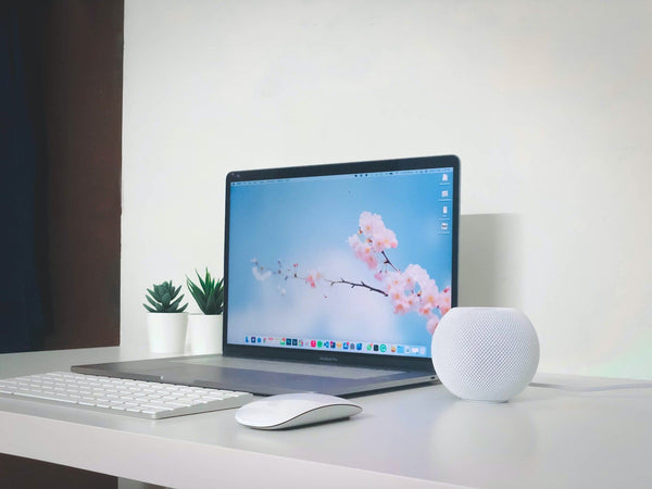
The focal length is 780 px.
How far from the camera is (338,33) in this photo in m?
1.44

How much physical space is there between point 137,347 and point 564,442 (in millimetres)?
1080

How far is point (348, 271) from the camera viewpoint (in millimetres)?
1186

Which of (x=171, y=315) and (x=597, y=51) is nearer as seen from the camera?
(x=597, y=51)

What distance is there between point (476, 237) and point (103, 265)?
36.5 inches

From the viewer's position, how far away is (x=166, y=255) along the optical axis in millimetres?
1683

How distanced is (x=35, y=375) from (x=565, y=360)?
750mm

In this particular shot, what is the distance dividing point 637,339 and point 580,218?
0.19m

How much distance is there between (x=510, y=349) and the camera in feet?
2.83

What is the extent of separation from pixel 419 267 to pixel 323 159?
1.35 ft

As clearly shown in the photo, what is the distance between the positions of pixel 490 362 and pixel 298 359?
0.43 meters

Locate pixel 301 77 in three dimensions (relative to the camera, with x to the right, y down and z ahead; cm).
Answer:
(-5, -32, 149)

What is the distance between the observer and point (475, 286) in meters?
1.26

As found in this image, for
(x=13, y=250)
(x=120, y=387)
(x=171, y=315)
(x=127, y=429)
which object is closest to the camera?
(x=127, y=429)

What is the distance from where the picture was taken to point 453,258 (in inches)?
42.6

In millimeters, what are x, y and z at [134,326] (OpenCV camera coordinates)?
(-426, 182, 1735)

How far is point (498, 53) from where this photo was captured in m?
1.24

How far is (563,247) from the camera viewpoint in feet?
3.85

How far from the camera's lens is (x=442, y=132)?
130cm

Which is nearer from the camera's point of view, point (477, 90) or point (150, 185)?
point (477, 90)

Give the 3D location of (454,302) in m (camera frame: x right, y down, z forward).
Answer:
(0.18, 0.08, 1.07)

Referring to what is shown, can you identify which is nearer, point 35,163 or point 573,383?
point 573,383

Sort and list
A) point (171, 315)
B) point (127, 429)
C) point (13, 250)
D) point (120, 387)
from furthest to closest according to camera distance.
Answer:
1. point (13, 250)
2. point (171, 315)
3. point (120, 387)
4. point (127, 429)
